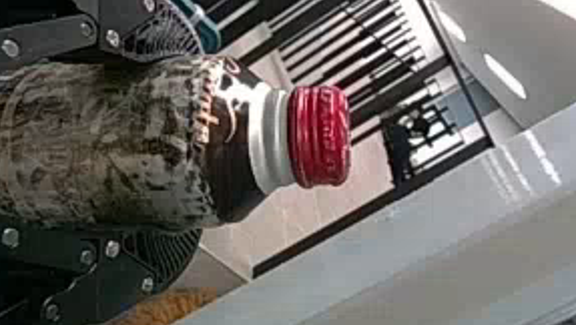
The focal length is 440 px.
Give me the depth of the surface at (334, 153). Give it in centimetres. Close to 13.4 cm.
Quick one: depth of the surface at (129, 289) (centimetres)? It's 14.1 cm away.
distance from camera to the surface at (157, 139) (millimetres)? The camera is 138 mm from the surface at (157, 139).
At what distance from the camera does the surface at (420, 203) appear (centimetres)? Close to 19.7 cm.
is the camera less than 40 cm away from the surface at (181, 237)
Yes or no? Yes
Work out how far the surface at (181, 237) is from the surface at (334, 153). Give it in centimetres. It's about 6.4 cm.
